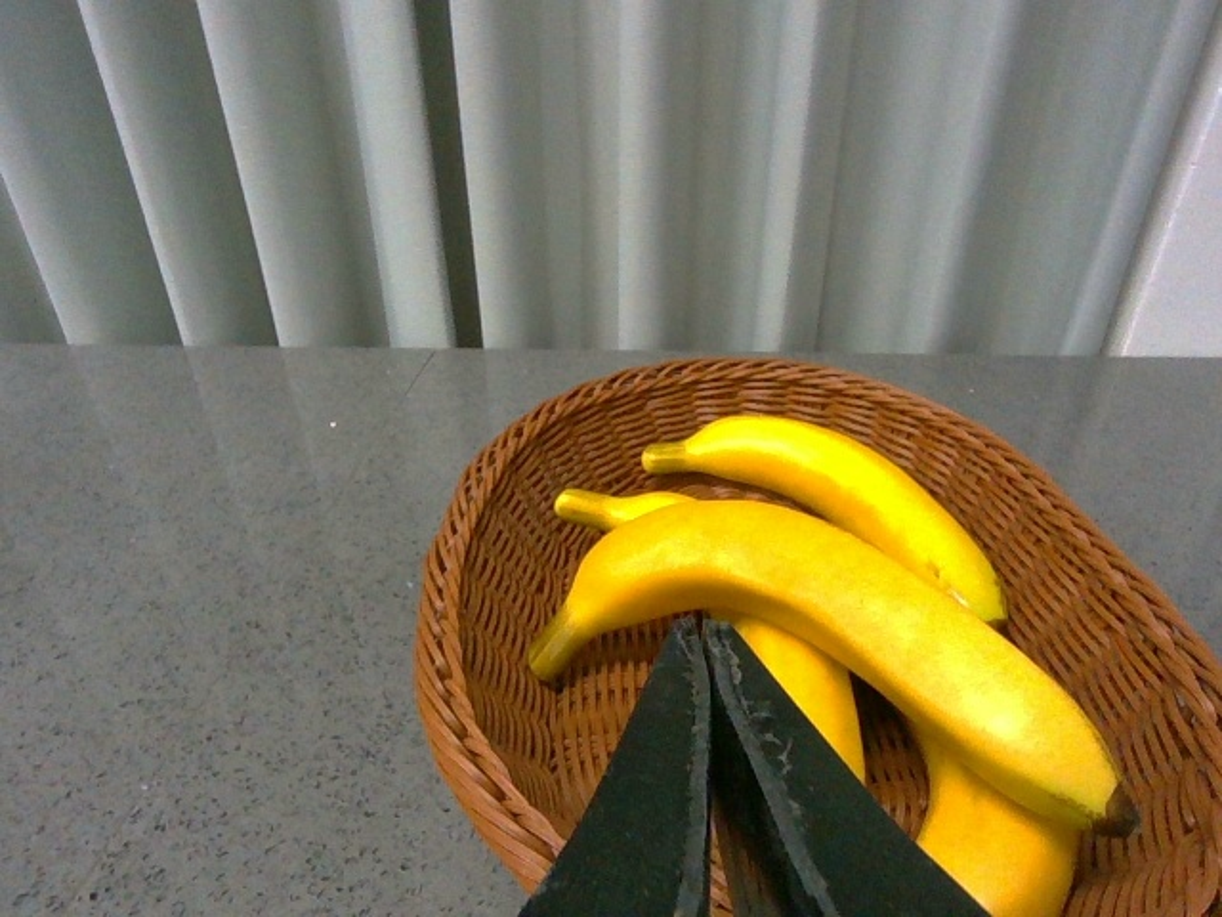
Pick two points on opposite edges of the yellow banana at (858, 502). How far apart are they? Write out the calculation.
True size ~ 15.5 cm
Edge pixels: (698, 431), (988, 560)
Size in pixels = sqrt((988 - 698)**2 + (560 - 431)**2) = 317 px
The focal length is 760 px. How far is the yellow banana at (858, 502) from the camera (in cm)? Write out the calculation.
Distance from the camera = focal length * true size / size in pixels = 760 * 15.5 / 317 = 37.2 cm
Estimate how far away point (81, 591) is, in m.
0.365
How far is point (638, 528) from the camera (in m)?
0.291
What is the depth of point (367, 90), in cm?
54.6
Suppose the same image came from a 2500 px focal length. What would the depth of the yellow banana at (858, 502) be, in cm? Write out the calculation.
Distance from the camera = focal length * true size / size in pixels = 2500 * 15.5 / 317 = 122.2 cm
